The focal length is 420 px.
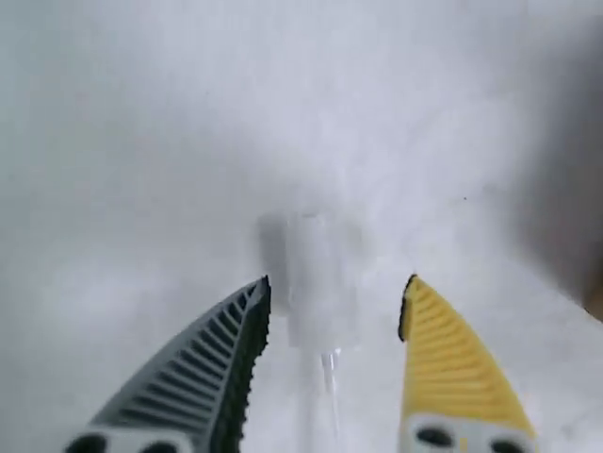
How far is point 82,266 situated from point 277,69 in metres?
0.089

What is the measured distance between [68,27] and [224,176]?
2.51 inches

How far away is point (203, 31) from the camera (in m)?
0.128

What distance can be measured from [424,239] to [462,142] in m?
0.032

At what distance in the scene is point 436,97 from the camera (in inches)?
5.14

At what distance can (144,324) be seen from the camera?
0.464ft

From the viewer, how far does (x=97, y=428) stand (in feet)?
0.246

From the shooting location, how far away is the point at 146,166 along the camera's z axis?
134mm

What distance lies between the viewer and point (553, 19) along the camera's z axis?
12.7cm

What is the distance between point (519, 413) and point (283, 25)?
0.116 m

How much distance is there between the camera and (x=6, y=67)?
130mm

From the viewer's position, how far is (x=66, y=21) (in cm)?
12.8

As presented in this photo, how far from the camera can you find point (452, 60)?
129 mm

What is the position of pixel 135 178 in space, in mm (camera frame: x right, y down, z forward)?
(-53, -16, 134)

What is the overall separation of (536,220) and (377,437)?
0.296 feet

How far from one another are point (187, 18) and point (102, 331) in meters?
0.103

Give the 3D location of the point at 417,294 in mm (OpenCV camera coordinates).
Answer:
(32, 18, 116)

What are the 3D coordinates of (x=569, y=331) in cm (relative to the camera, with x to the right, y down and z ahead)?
(8.9, 3.4, 14.2)
